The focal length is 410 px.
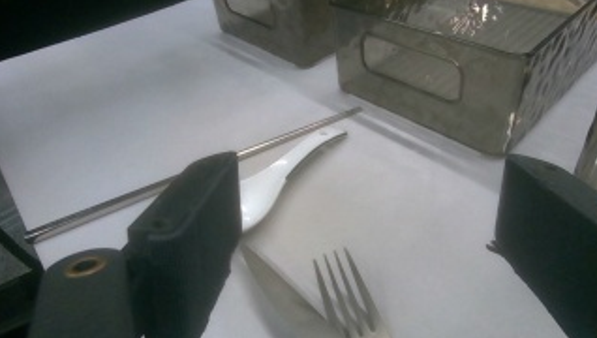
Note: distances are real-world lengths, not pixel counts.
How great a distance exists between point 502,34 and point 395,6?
0.120 m

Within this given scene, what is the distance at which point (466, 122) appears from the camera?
25.8cm

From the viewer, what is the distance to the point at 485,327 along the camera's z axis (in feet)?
0.602

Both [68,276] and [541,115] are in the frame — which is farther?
[541,115]

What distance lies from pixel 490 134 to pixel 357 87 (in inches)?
4.54

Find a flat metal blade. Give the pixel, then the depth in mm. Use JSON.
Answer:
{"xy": [282, 295], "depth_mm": 196}

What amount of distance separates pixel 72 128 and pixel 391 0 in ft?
0.962

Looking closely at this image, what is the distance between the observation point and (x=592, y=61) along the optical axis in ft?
1.029

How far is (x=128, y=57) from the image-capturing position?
0.446m

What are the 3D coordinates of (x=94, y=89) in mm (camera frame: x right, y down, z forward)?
(-193, -77, 401)

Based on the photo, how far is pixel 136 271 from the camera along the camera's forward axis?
71 mm

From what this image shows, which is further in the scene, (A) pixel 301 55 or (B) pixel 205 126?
(A) pixel 301 55

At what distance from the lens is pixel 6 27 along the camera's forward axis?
94.3 cm

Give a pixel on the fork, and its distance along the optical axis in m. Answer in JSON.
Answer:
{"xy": [359, 305], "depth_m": 0.203}

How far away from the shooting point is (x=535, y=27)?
38.5 cm

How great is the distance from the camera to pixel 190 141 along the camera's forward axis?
1.050 feet

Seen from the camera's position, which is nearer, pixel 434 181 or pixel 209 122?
pixel 434 181

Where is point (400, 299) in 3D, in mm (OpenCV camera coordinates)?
(51, 64, 200)

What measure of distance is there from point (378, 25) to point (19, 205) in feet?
0.896
